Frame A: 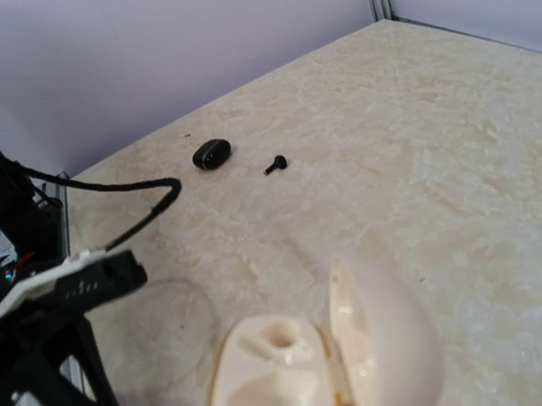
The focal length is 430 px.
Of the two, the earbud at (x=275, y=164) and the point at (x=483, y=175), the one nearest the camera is the point at (x=483, y=175).
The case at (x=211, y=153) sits 57.5 cm from the camera.
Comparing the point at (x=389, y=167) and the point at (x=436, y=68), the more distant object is the point at (x=436, y=68).
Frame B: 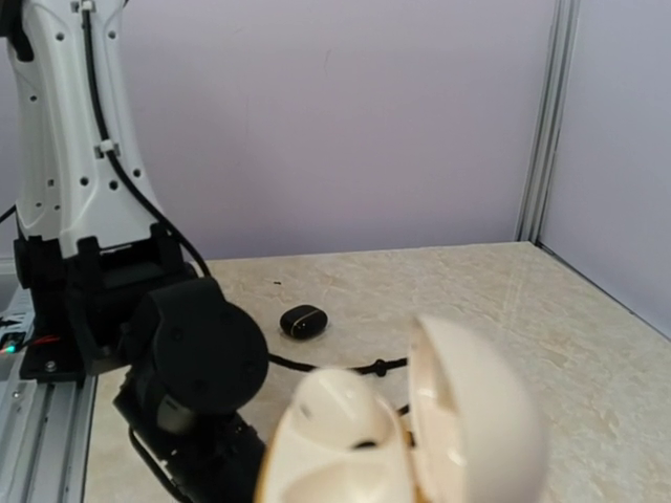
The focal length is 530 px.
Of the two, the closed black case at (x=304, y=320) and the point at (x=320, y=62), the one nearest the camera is the closed black case at (x=304, y=320).
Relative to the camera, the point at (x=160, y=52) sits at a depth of 69.3 cm.
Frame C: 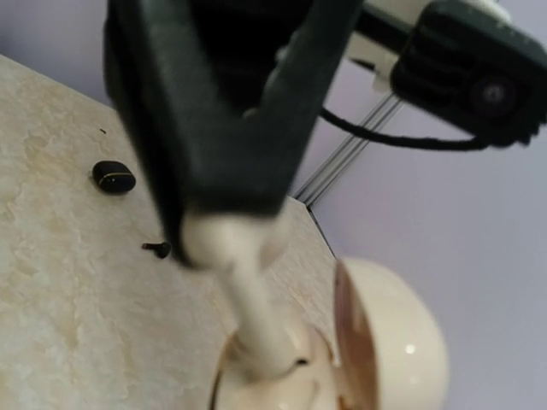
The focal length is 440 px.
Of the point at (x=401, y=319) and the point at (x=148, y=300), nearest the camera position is the point at (x=401, y=319).
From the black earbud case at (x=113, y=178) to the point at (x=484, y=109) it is 44.7 cm.
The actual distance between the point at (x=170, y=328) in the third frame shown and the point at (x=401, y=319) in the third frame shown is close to 37.7 cm.
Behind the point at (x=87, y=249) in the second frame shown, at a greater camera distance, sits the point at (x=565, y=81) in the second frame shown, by 56.6 cm.
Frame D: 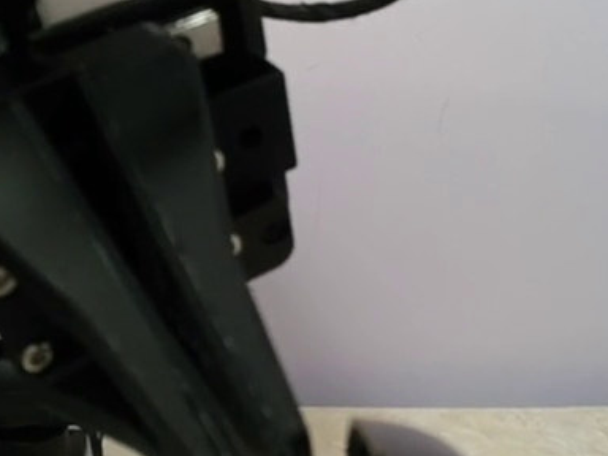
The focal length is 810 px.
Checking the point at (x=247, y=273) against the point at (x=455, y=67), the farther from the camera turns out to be the point at (x=455, y=67).
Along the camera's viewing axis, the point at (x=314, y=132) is 77.5 cm out.
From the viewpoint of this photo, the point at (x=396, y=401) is 86.4 cm away.
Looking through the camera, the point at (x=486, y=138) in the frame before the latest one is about 13.8 cm away.
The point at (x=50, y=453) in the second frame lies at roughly 41.4 cm from the camera.
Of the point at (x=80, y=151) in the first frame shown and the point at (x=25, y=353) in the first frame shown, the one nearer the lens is the point at (x=25, y=353) in the first frame shown.
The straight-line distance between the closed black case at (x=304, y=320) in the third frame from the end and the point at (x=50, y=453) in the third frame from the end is 30.3 cm.
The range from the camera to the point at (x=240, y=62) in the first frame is 81.6 cm.
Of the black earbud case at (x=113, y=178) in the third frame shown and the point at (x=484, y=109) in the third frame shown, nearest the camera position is the point at (x=484, y=109) in the third frame shown.
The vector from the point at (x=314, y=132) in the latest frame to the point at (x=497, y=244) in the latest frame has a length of 22.7 cm.
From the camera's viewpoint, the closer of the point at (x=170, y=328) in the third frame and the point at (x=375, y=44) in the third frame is the point at (x=375, y=44) in the third frame.
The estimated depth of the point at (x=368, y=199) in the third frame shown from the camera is 88.6 cm.
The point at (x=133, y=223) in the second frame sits 31.5 cm from the camera.
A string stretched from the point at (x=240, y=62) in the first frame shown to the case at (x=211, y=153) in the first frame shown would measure 31.9 cm.
